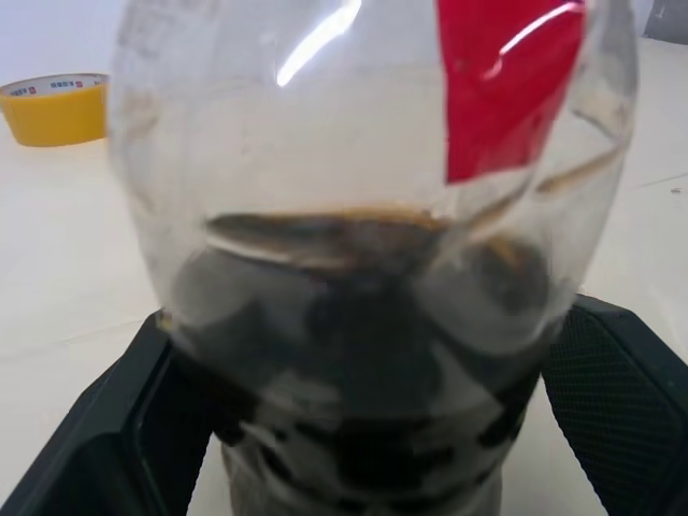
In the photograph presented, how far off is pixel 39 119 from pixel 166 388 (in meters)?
0.384

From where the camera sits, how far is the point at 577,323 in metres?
0.077

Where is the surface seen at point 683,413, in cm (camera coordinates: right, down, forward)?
(4.6, 2.1, 5.7)

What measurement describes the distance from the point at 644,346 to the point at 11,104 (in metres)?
0.449

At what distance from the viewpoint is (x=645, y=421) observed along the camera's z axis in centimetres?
6.2

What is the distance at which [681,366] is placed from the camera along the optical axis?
0.209 ft

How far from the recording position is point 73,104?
0.333 meters

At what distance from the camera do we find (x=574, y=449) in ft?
0.252

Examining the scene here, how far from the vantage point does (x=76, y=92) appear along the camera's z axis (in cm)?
32.9

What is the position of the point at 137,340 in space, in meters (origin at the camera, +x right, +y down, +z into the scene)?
(-0.034, 0.013, 0.070)

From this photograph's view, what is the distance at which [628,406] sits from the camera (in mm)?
65

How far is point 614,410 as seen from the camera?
0.222 ft

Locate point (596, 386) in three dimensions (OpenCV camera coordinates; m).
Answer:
(0.043, 0.022, 0.072)

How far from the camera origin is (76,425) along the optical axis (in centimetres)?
5.9

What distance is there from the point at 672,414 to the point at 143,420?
0.074 meters
